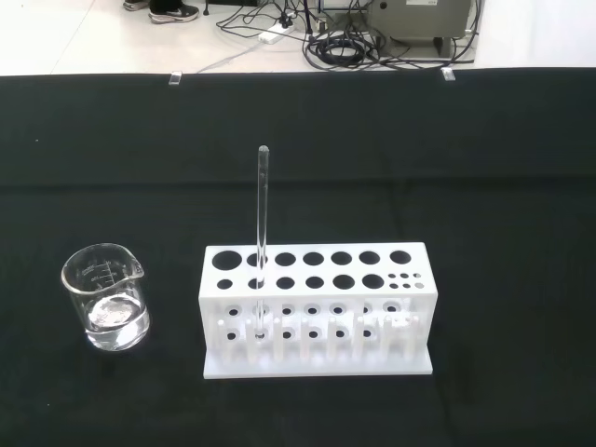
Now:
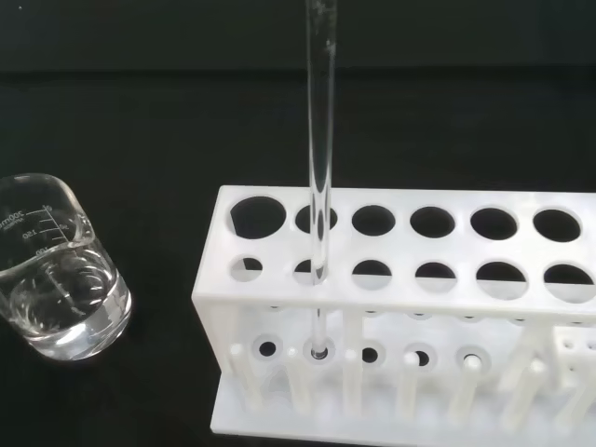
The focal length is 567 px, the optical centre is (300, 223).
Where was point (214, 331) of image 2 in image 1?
[207, 319]
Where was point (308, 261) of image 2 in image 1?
[255, 279]
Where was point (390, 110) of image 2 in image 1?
[294, 204]
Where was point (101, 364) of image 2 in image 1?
[134, 351]
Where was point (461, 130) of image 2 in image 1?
[335, 215]
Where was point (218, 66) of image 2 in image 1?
[184, 179]
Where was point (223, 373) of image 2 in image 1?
[208, 349]
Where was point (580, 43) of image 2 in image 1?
[403, 163]
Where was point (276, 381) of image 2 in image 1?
[237, 350]
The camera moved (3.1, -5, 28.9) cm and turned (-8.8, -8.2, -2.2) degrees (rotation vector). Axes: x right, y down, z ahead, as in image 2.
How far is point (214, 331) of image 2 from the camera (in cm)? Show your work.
Same point in image 1: (207, 319)
Lens distortion: small
Without the rotation = (207, 319) rotated by (8.8, 8.2, 2.2) degrees = (288, 228)
Disparity in y = 228 - 331 = -103 px
Pixels from centre = 228 - 223 = 5 px
Depth = (focal length * move down - pixels from centre * move ahead) / disparity = (567 * (-5) - 5 * 28.9) / (-103) = (-2835 - 144.5) / (-103) = -2979.5 / (-103) = 28.9 cm
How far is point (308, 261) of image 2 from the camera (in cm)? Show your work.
Same point in image 1: (255, 279)
Lens distortion: small
Without the rotation = (255, 279) rotated by (8.8, 8.2, 2.2) degrees = (336, 191)
Disparity in y = 191 - 261 = -70 px
Pixels from centre = 191 - 223 = -32 px
Depth = (focal length * move down - pixels from centre * move ahead) / disparity = (567 * (-5) - (-32) * 28.9) / (-70) = (-2835 - (-924.8)) / (-70) = -1910.2 / (-70) = 27.3 cm
